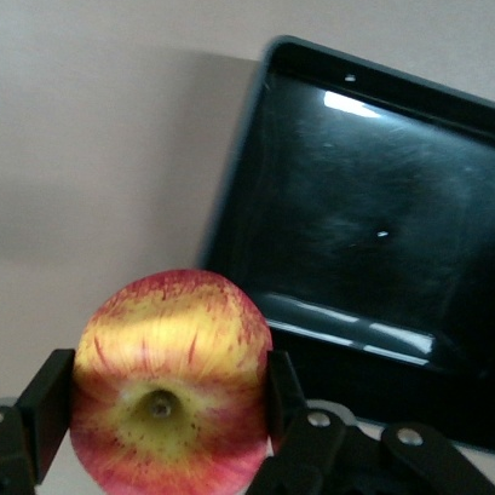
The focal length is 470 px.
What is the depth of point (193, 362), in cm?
13.1
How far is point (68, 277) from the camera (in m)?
0.419
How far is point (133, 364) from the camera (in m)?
0.132
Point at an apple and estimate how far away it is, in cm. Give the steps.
Location: (170, 374)
Edges: (74, 382), (264, 382)
Size in the image = 264 - 74 = 190 px
Physical size ≈ 5.6 cm
Distance = focal length × physical size / size in the image = 470 × 5.6 / 190 = 13.9 cm
